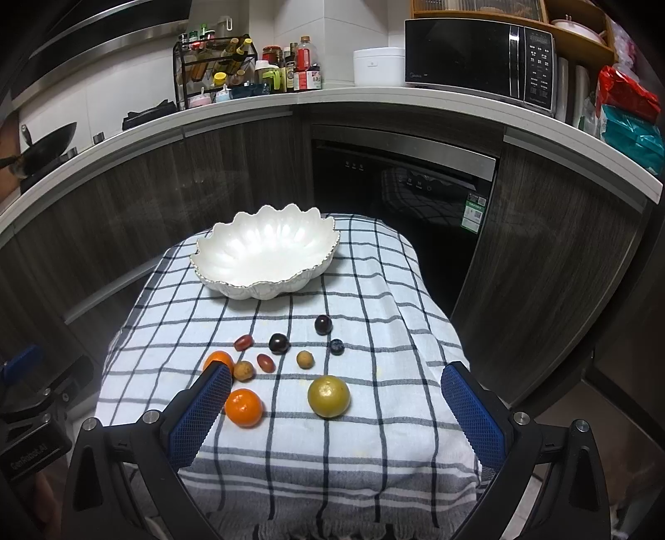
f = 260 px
> Quick one: depth of point 165,209?
a) 587 millimetres b) 1729 millimetres c) 1007 millimetres d) 342 millimetres
a
> I need to know if point 418,335 is closer than 600 millimetres to the camera.
a) No b) Yes
b
> What's the z-distance of point 420,283 from the camera?
a) 1762 millimetres b) 697 millimetres c) 439 millimetres d) 1108 millimetres
c
> What's the depth to point 348,146?
a) 660 millimetres b) 361 millimetres c) 197 millimetres
a
> Could you estimate how far point 322,253 is from the camera?
a) 492 millimetres b) 123 millimetres c) 61 millimetres d) 246 millimetres
a
> Which sits in front relative to the camera, point 385,367 or point 133,155?
a) point 385,367 b) point 133,155
a
